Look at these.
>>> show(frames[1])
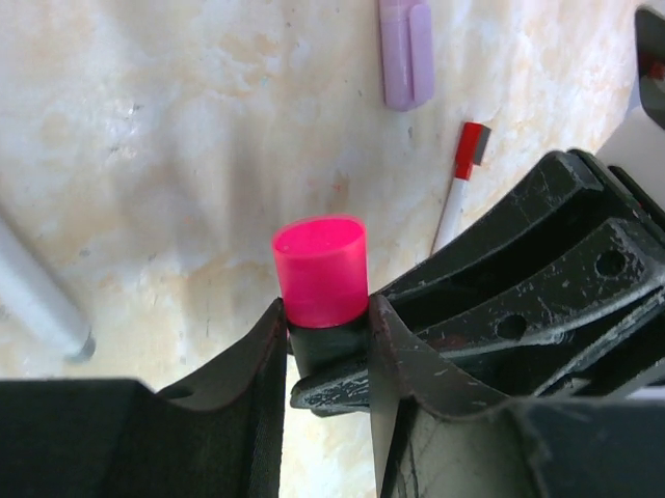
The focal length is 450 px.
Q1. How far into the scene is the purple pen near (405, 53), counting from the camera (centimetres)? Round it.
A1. 20 centimetres

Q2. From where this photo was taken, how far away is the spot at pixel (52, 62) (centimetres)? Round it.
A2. 12 centimetres

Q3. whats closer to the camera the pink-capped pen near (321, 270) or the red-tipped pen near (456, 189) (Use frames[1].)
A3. the pink-capped pen

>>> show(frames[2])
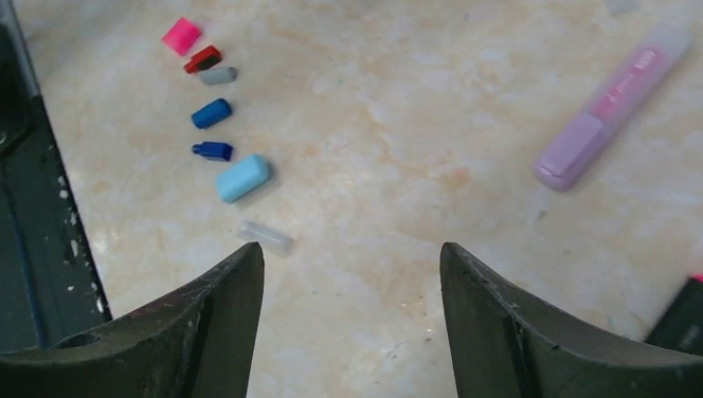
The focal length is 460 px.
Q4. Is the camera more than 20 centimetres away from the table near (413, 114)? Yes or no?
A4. yes

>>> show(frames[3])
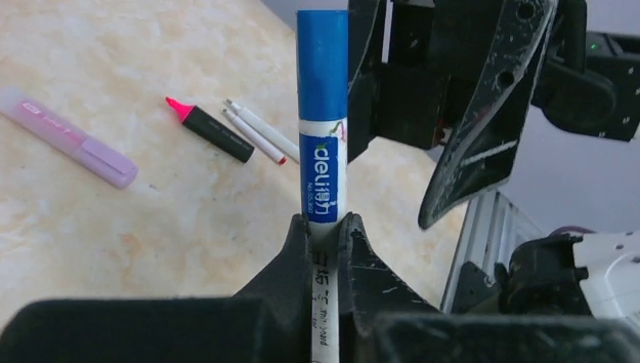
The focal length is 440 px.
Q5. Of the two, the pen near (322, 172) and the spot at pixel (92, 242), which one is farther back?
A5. the spot at pixel (92, 242)

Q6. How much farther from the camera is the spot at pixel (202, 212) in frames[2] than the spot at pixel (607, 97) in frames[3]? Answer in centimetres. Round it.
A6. 9 centimetres

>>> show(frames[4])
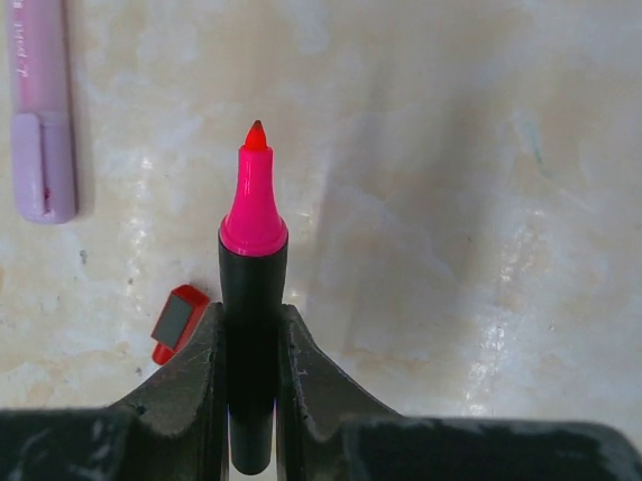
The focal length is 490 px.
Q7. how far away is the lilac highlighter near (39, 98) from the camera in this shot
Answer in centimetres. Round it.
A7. 18 centimetres

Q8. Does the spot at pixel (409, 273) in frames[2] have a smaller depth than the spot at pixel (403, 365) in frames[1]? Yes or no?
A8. no

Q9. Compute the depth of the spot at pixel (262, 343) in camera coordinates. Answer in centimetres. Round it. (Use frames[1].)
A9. 10 centimetres

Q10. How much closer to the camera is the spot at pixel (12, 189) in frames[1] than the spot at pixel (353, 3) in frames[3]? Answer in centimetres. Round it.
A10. 13 centimetres

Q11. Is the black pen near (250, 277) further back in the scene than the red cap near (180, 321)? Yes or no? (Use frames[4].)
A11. no

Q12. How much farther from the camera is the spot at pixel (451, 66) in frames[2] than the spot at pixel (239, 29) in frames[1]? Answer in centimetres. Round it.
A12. 17 centimetres

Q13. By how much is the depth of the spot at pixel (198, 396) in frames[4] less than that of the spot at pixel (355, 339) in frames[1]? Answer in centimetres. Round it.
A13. 6 centimetres

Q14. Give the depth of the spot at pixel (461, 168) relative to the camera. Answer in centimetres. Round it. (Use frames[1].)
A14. 27 centimetres

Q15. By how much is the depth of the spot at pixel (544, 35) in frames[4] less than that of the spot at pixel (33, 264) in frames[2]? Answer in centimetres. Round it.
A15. 27 centimetres

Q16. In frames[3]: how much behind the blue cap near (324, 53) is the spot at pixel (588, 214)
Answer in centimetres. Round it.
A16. 57 centimetres

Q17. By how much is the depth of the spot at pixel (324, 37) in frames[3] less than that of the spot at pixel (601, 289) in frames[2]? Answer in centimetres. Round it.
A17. 13 centimetres

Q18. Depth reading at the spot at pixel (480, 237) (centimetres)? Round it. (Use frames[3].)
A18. 63 centimetres

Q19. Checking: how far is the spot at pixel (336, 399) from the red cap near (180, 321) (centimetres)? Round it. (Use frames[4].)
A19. 12 centimetres

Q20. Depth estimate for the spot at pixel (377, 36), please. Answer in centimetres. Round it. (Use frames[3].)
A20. 25 centimetres

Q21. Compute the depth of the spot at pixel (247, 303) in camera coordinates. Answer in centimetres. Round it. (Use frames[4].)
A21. 11 centimetres

